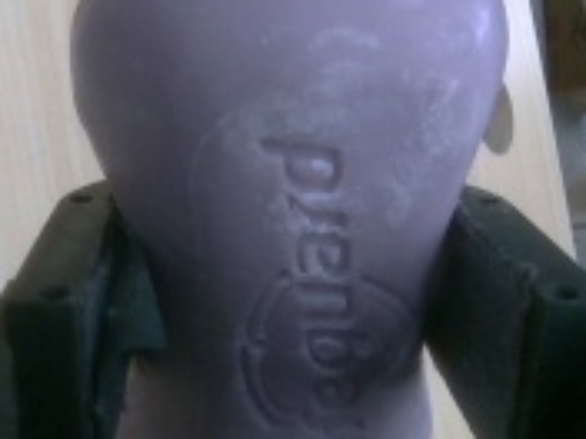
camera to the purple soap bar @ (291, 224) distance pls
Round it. 8 centimetres
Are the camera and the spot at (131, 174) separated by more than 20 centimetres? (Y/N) N
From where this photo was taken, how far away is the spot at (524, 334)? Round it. 8 centimetres
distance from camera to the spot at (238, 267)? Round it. 8 centimetres
